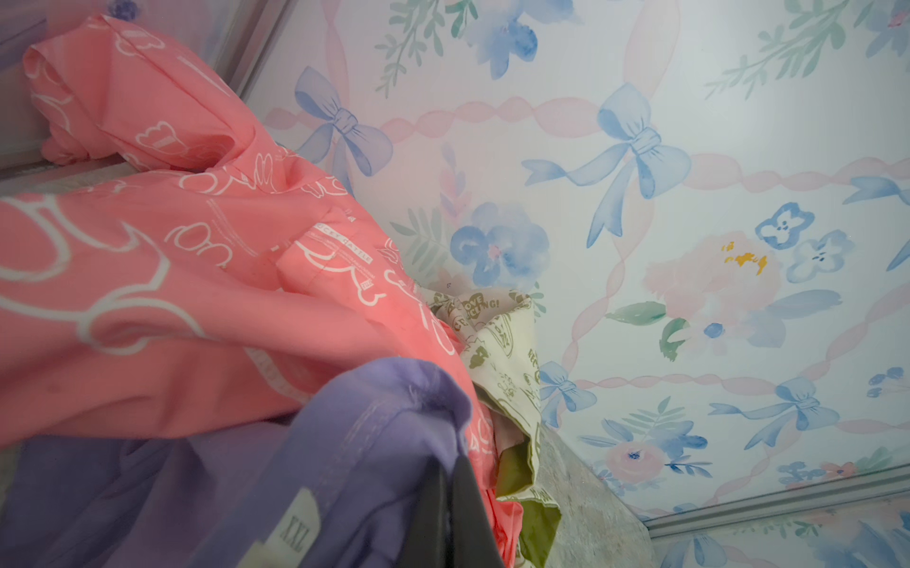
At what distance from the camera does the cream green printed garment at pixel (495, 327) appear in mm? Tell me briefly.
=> Looks like 304 millimetres.
